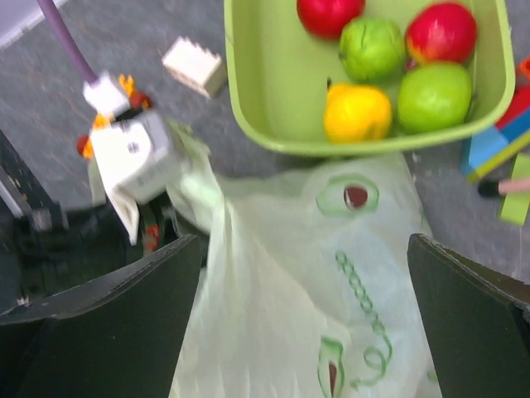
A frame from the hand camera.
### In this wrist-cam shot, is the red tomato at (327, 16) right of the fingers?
yes

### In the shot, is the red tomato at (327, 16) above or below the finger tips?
The red tomato at (327, 16) appears above the finger tips in the shot.

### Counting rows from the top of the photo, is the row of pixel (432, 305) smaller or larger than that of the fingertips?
The row number is larger for pixel (432, 305).

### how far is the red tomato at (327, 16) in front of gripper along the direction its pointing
Looks like 32.2 centimetres.

